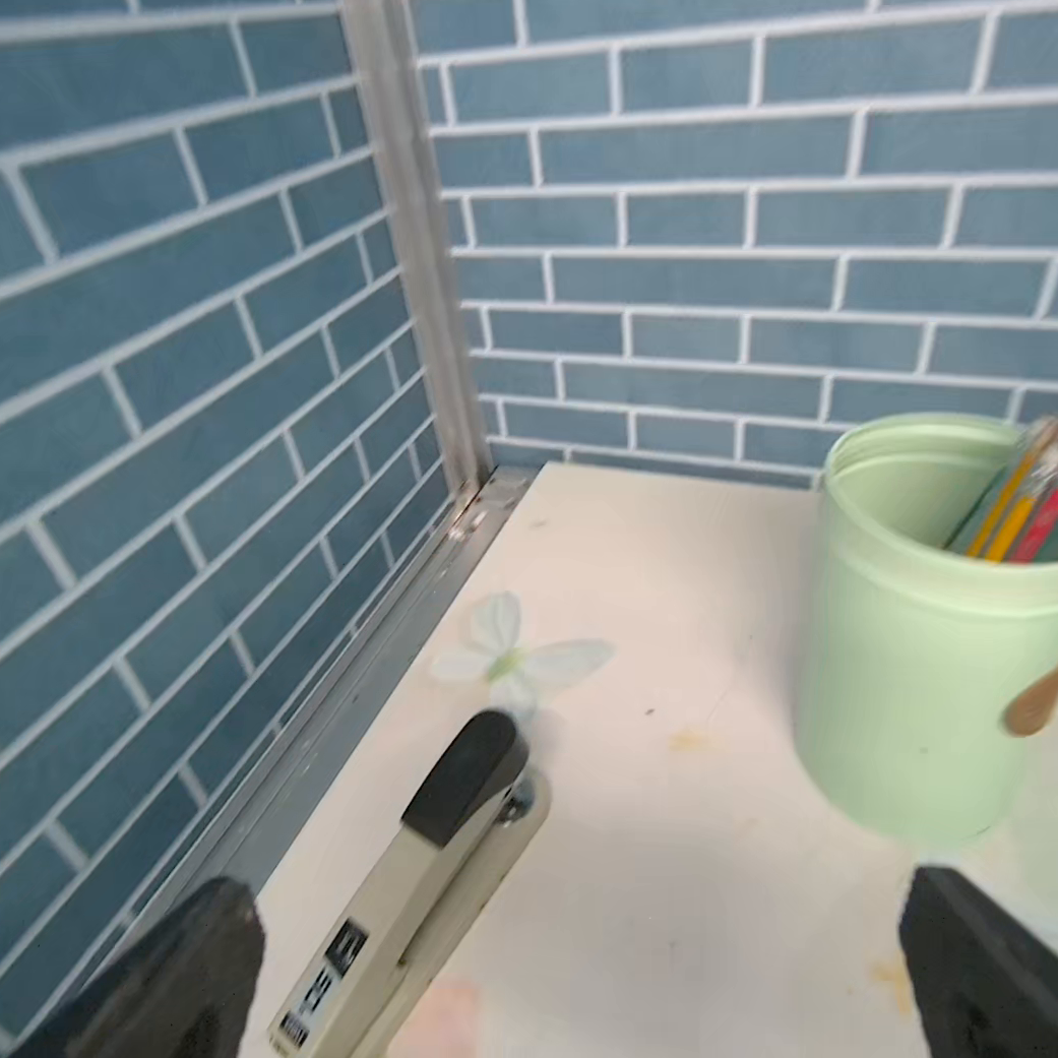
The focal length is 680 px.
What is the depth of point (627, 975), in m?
0.285
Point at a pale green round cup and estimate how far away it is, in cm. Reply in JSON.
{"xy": [938, 632], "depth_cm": 25.6}
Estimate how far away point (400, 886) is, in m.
0.277
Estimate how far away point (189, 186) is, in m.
0.360
